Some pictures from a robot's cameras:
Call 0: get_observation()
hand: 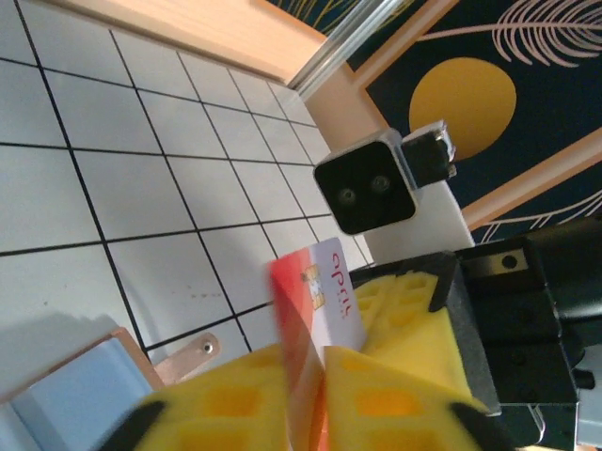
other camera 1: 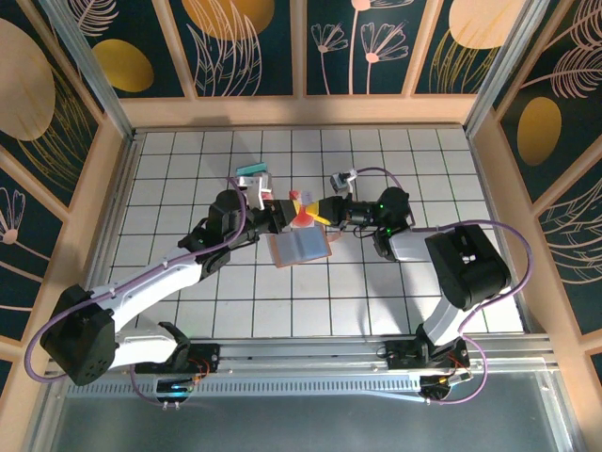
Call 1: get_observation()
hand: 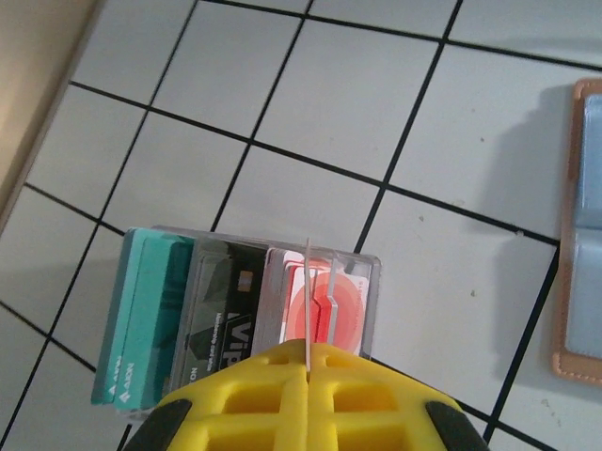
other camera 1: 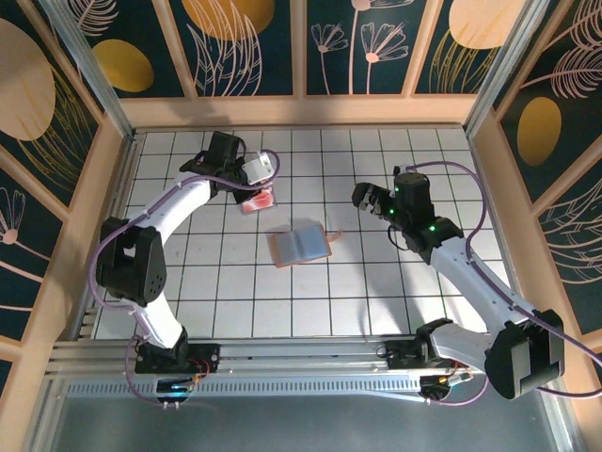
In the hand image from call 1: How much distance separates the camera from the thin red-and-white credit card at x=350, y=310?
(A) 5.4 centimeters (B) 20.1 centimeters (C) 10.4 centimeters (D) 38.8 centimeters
(B)
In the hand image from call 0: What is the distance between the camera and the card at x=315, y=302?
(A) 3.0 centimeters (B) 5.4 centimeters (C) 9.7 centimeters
(C)
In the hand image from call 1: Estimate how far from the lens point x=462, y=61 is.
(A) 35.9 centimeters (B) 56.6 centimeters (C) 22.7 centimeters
(C)
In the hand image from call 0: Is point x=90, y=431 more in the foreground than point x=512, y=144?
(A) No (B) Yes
(B)
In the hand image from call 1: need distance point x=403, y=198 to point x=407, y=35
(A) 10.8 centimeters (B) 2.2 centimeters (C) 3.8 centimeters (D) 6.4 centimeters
(A)
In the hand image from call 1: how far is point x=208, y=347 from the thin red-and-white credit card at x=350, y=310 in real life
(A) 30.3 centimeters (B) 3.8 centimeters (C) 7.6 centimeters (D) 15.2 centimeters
(C)
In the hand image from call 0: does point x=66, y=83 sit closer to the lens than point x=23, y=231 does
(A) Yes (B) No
(B)
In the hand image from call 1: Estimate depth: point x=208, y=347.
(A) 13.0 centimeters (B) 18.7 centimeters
(B)
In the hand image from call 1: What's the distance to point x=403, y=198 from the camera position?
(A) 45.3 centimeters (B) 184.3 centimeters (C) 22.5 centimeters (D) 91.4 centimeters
(C)
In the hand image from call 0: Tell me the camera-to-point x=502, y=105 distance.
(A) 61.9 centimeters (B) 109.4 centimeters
(A)
